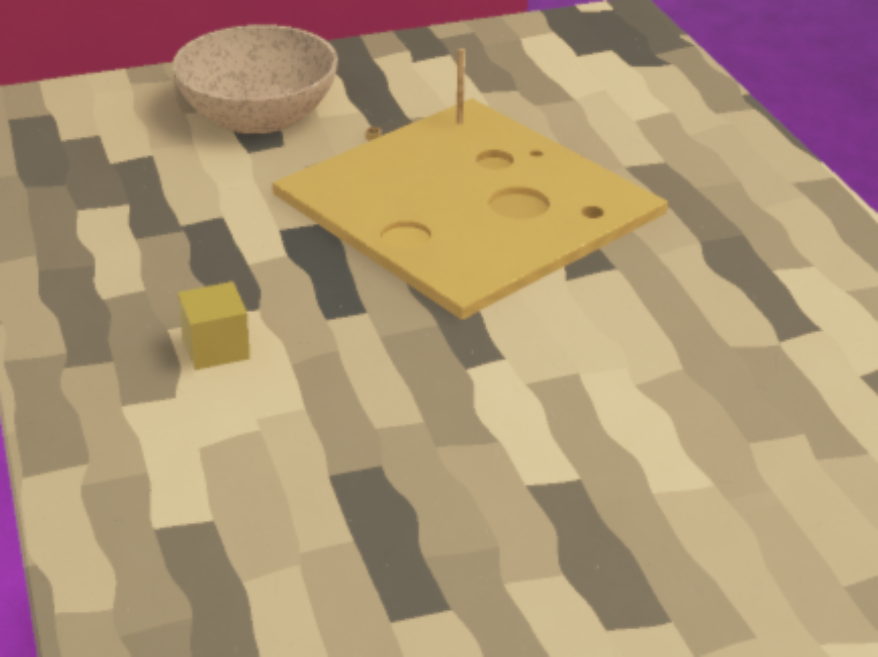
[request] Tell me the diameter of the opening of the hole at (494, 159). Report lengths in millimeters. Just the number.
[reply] 25
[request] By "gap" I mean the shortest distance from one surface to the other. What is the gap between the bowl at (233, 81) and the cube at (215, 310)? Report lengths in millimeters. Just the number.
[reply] 193
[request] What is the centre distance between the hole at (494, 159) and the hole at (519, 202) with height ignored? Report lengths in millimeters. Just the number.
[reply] 53
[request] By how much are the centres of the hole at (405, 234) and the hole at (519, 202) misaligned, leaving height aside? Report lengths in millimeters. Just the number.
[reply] 77
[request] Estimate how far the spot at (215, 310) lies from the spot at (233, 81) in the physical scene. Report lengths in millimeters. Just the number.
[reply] 306
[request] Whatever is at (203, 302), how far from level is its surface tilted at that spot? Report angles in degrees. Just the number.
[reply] 0
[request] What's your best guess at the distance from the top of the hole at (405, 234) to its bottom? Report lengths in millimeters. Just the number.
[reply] 4
